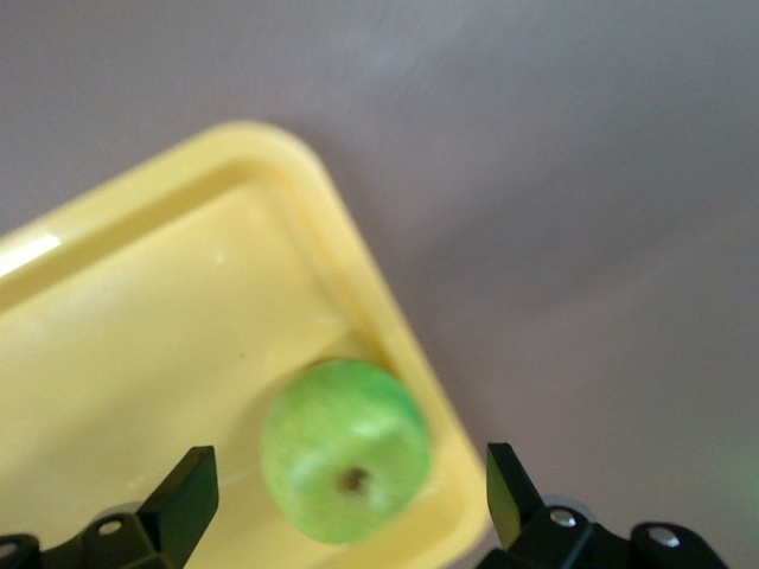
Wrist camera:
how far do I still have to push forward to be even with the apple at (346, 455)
2.7 centimeters

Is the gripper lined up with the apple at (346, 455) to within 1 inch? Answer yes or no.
yes

